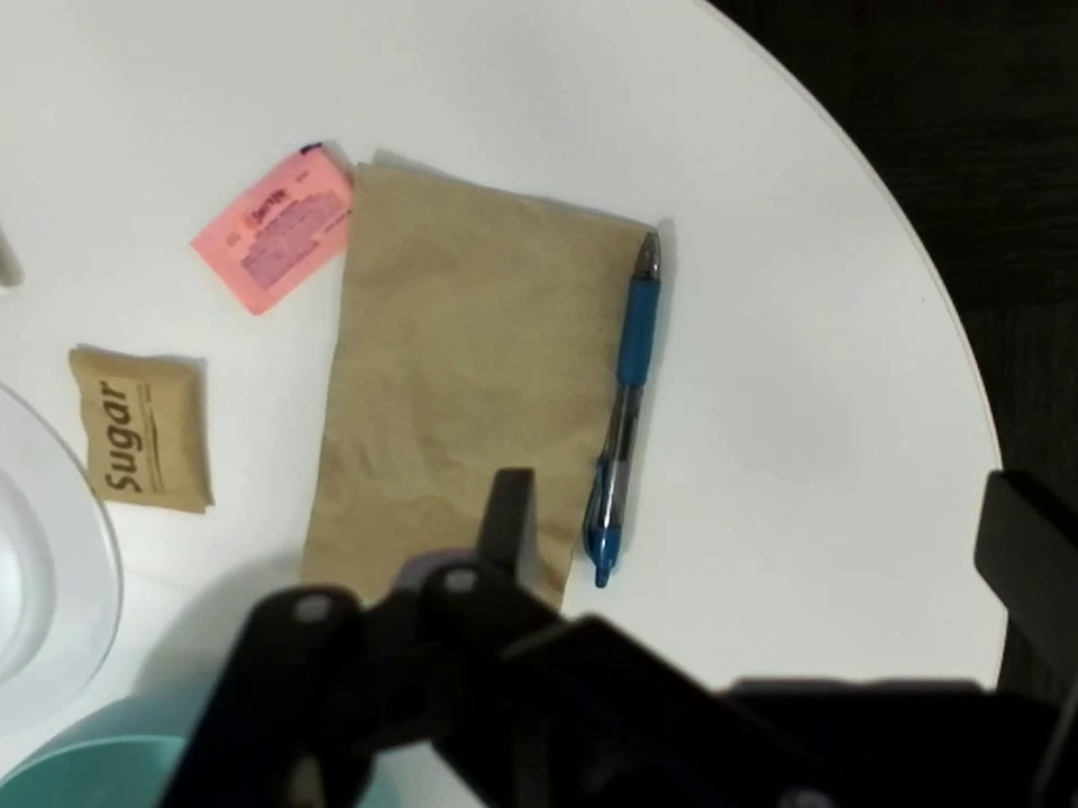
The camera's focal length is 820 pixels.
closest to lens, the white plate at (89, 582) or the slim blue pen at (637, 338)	slim blue pen
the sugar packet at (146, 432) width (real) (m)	0.045
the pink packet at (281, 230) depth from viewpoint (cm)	28.6
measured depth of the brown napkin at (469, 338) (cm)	29.4
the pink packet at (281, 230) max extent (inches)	2.4
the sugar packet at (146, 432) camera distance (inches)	12.0
